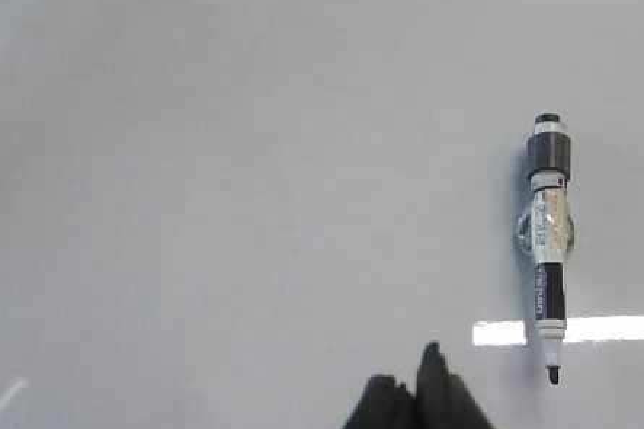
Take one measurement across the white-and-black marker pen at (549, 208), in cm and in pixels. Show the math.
Actual span: about 13.6 cm
Edges: (548, 114), (552, 383)
Span in the image = sqrt((552 - 548)^2 + (383 - 114)^2) = 269 px
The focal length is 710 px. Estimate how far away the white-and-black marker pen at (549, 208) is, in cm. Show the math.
Distance = focal length * actual span / span in the image = 710 * 13.6 / 269 = 35.9 cm
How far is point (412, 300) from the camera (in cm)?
37.7
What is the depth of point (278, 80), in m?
0.406
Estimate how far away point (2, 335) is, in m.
0.376
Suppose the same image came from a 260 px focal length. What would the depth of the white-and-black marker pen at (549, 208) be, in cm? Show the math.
Distance = focal length * actual span / span in the image = 260 * 13.6 / 269 = 13.1 cm
